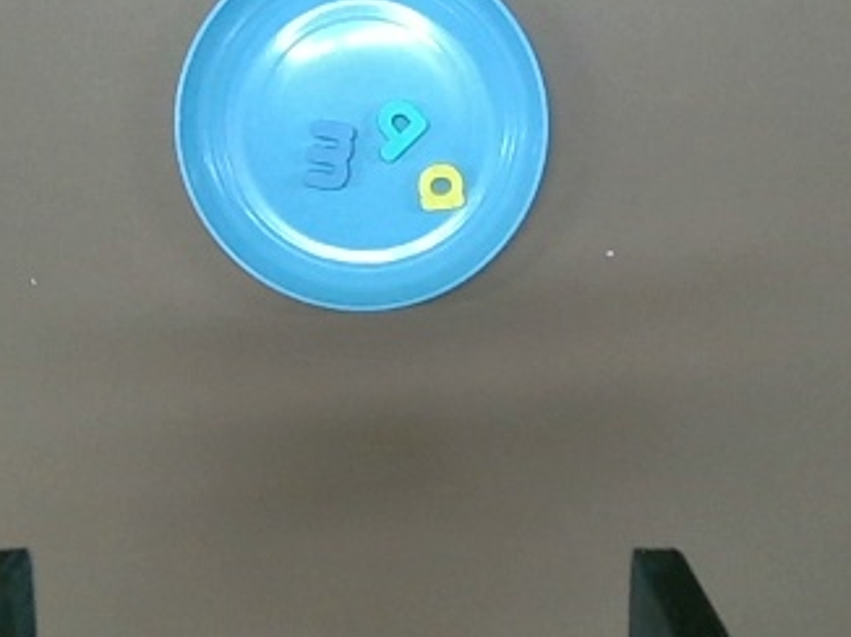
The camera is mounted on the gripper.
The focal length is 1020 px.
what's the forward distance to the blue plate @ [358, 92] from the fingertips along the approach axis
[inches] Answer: Close to 15.6 inches.
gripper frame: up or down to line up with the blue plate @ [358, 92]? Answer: Move the gripper up.
